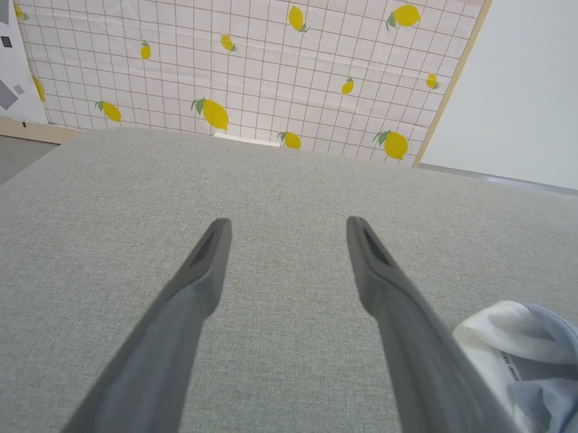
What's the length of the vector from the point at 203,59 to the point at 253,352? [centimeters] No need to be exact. The distance is about 86 centimeters.
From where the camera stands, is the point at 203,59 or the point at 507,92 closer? Closer: the point at 203,59
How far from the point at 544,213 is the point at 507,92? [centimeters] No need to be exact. It's about 85 centimeters.
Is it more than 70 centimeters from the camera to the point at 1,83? yes
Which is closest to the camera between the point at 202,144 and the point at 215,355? Pretty sure it's the point at 215,355.
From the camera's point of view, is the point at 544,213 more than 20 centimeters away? yes
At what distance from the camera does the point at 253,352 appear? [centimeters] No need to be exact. Around 20 centimeters.
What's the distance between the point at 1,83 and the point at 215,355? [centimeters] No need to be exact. roughly 123 centimeters
